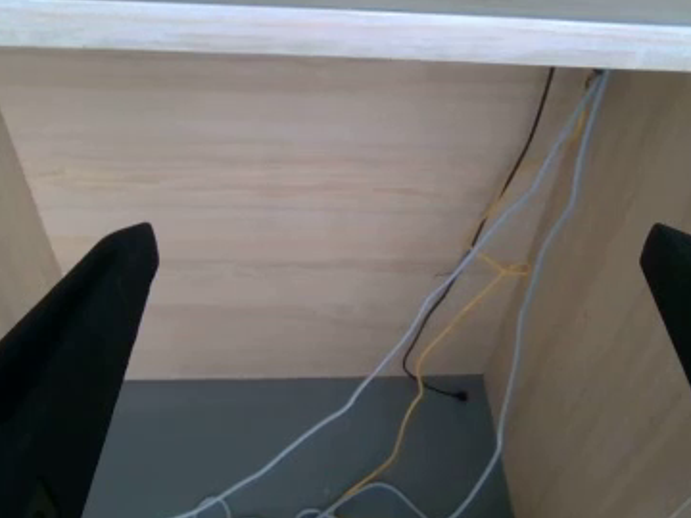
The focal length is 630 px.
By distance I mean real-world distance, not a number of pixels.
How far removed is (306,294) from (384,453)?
323 mm

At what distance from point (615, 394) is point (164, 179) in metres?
0.630

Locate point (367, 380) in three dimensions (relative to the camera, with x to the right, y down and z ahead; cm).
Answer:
(4.6, 23.5, 120.1)

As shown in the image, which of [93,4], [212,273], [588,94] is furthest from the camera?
[212,273]

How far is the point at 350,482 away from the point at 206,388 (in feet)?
1.041

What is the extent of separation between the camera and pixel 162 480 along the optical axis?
42.80 inches

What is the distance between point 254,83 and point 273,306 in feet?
1.309

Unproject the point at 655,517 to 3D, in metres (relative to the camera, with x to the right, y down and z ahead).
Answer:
(0.332, 0.276, 0.669)

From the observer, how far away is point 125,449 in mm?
1120

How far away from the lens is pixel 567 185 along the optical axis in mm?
871

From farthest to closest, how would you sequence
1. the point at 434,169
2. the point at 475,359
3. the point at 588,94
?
the point at 475,359 → the point at 434,169 → the point at 588,94

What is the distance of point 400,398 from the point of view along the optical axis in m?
1.183

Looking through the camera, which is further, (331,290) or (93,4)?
(331,290)

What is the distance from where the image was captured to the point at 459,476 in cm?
109.7

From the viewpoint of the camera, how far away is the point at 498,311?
1.093m

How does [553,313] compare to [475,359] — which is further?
[475,359]

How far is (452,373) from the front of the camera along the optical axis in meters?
1.209

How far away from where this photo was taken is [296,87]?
78.7 centimetres

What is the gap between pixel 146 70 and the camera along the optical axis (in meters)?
0.760

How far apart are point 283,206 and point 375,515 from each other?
53.7 centimetres

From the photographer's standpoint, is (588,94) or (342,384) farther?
(342,384)

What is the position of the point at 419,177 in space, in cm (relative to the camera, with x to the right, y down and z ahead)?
(10.6, -10.9, 89.4)

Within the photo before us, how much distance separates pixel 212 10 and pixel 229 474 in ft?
3.286
